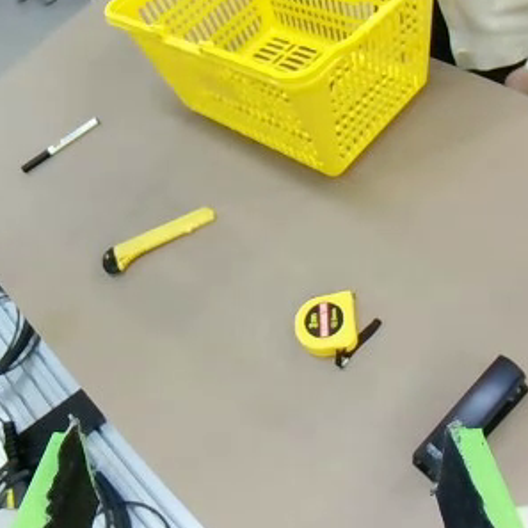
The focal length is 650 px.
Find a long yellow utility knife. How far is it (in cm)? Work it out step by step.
Pixel: (120, 256)
Opposite edges: (103, 267), (207, 208)
Size in the image = sqrt((207 - 103)^2 + (267 - 208)^2) = 120 px
Physical size: about 14.0 cm
Depth = focal length * physical size / size in the image = 650 * 14.0 / 120 = 75.8 cm
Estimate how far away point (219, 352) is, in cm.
64.8
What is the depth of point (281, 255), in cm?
69.5
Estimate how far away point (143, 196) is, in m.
0.814
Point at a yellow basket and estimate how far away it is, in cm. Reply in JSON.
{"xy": [285, 25], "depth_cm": 90.4}
